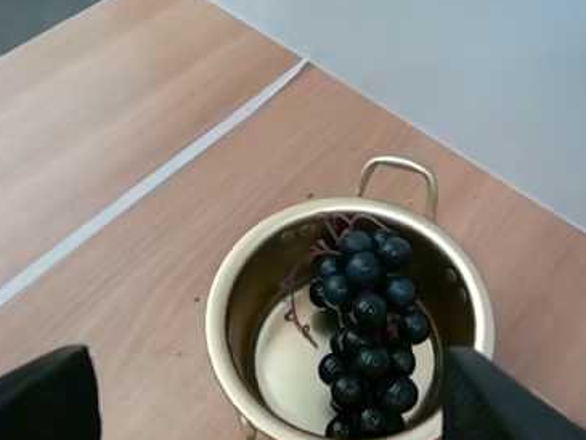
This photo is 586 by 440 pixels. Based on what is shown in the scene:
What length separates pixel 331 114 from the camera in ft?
1.793

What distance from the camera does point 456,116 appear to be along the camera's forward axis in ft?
1.614

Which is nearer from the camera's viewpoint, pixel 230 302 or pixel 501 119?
pixel 230 302

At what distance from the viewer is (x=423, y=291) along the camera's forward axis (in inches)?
16.02

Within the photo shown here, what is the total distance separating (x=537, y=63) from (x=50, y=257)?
37.1cm

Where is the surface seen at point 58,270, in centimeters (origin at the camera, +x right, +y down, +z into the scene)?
(-16.8, 3.6, 46.3)

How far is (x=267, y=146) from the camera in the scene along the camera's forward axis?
0.528m

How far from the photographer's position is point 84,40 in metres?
0.609

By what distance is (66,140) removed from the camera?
21.09 inches

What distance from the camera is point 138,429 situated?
39.6 cm

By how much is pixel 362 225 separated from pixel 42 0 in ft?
5.708

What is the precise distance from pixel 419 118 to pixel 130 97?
0.843ft

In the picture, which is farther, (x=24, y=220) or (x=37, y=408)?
(x=24, y=220)

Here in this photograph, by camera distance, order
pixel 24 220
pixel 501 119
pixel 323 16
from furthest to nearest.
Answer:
pixel 323 16
pixel 24 220
pixel 501 119

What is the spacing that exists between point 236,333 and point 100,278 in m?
0.130

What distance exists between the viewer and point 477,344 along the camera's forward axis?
344 millimetres

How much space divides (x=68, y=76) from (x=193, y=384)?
32.5 cm

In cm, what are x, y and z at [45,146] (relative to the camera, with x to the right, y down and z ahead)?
(-20.5, -6.1, 53.3)

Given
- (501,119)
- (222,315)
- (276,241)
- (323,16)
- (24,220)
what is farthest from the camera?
(323,16)

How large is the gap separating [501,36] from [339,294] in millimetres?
206

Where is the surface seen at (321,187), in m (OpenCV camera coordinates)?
(0.024, -0.027, 0.501)

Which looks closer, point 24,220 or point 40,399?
point 40,399

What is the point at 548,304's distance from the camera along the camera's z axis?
1.426 ft
